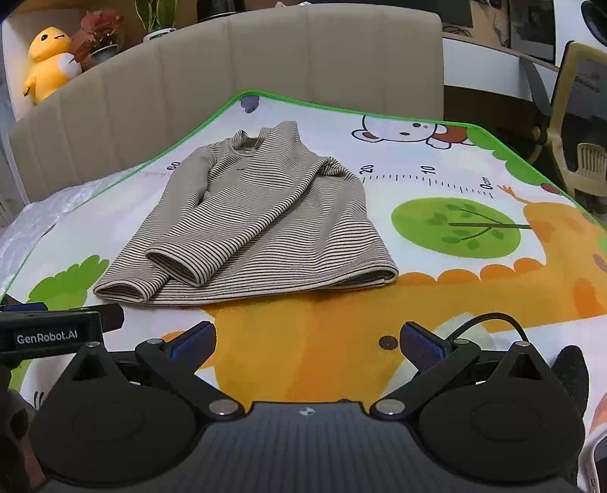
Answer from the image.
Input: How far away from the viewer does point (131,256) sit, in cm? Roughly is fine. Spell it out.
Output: twenty-nine centimetres
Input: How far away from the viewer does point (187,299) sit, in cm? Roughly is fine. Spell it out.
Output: twenty-five centimetres
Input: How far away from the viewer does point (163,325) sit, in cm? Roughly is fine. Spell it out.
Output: twenty-four centimetres
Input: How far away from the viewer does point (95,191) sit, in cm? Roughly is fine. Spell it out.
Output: fifty-seven centimetres
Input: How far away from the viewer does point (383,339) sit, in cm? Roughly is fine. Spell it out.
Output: twenty-one centimetres
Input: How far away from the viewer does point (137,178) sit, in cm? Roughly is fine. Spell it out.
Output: fifty-two centimetres
